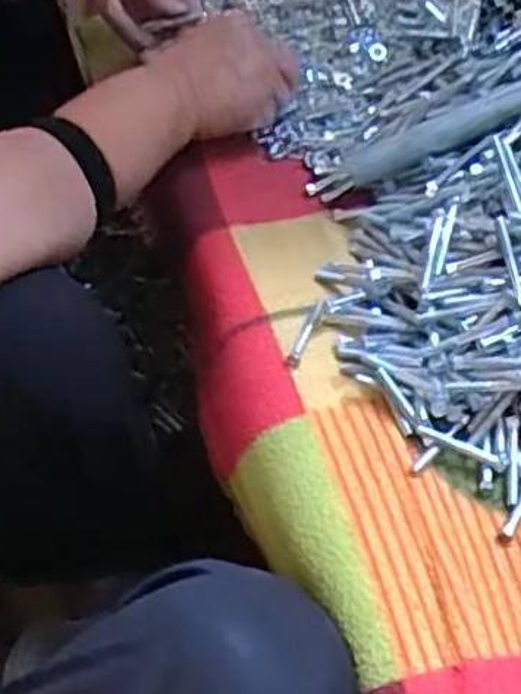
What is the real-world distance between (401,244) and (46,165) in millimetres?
238

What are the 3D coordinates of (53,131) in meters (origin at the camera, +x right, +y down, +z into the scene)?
(-0.136, -0.143, 0.618)

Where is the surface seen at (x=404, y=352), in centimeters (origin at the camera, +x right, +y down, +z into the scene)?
(9.3, 0.4, 55.7)

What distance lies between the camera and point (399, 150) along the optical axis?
64.6 cm

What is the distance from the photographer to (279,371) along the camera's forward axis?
0.563 meters

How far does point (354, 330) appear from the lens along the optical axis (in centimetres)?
58.6

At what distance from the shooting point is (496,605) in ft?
1.499

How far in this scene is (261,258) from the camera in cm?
63.7

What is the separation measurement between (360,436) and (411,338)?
78 millimetres

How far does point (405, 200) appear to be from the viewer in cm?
63.5

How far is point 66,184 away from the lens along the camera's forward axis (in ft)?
1.843

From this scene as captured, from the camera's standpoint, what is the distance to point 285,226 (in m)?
0.662

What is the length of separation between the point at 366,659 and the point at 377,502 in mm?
95

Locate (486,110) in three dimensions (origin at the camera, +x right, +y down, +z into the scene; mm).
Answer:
(162, -168, 629)

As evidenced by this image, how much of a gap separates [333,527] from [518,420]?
0.446ft

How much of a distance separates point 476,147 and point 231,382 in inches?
9.49

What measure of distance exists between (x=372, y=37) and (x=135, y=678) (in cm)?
56.6

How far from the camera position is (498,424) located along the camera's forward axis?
0.525 meters
